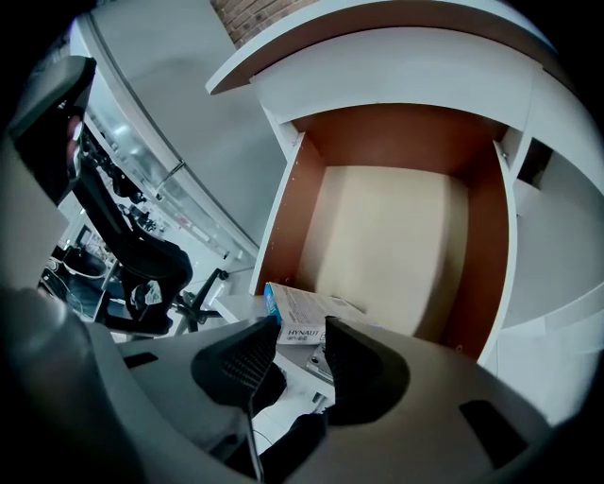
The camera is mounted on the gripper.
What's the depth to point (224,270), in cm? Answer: 85.4
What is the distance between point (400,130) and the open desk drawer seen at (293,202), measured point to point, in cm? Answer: 19.8
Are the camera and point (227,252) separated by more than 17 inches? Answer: yes
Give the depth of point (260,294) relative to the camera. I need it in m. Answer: 0.207
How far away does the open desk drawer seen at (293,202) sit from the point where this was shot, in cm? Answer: 22.7
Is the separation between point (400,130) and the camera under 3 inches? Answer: no
